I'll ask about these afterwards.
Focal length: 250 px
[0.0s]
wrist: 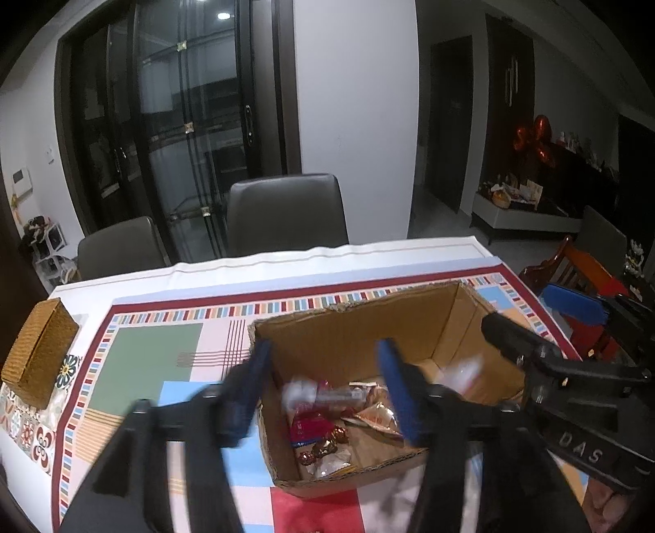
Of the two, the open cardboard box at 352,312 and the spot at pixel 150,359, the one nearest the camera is the open cardboard box at 352,312.
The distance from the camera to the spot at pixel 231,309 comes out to 44.8 cm.
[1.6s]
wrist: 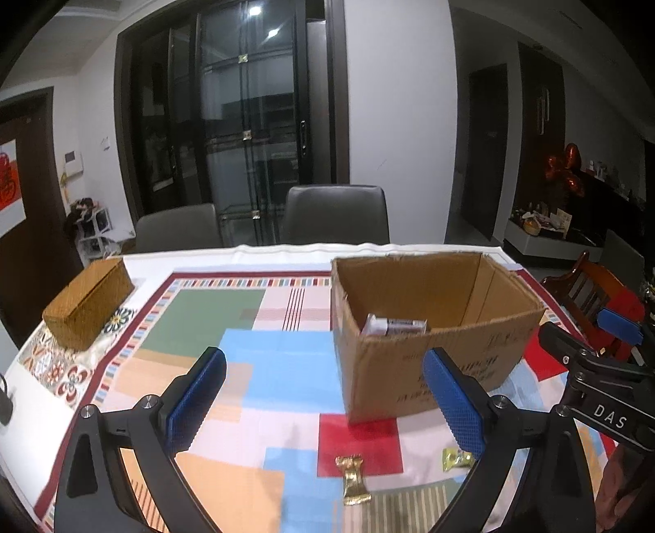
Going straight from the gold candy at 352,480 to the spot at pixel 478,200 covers 339.8 cm.
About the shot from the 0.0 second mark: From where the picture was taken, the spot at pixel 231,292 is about 48.8 cm away.
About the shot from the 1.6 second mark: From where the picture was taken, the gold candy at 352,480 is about 20.3 cm away.
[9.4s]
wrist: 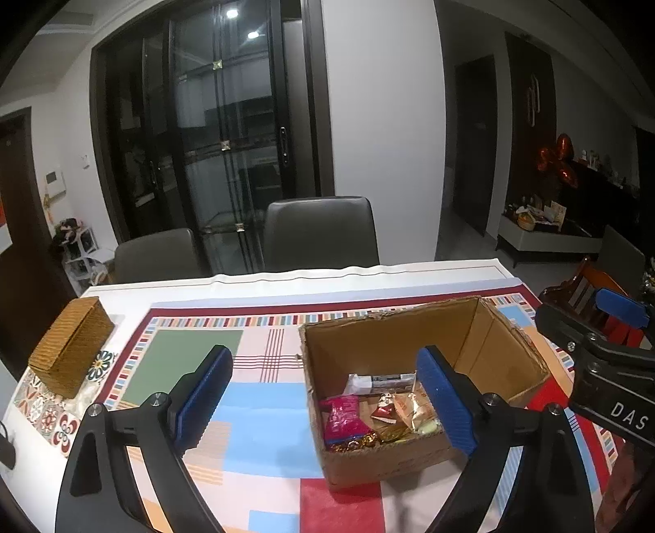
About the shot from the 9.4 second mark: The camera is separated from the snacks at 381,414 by 28.9 cm.
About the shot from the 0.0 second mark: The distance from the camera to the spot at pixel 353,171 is 118.4 cm.
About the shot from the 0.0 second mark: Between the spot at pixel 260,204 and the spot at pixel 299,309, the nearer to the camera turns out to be the spot at pixel 299,309.
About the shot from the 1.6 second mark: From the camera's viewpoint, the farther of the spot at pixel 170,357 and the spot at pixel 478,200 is the spot at pixel 478,200.
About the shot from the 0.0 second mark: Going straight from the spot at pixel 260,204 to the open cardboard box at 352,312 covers 63.7 cm.
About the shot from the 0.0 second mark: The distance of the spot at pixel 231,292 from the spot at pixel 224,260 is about 13.1 cm.
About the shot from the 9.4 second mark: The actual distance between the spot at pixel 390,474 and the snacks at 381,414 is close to 9.2 cm.
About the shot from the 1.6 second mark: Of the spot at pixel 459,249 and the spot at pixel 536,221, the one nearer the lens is the spot at pixel 459,249.
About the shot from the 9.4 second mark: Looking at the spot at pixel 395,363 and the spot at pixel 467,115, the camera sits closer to the spot at pixel 395,363.
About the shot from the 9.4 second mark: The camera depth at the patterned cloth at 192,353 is 42.2 cm.
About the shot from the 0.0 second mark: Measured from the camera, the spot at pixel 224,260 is 58.2 cm away.
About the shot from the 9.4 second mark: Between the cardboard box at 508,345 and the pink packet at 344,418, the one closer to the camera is the cardboard box.
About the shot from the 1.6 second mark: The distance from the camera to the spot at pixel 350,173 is 125.7 cm.
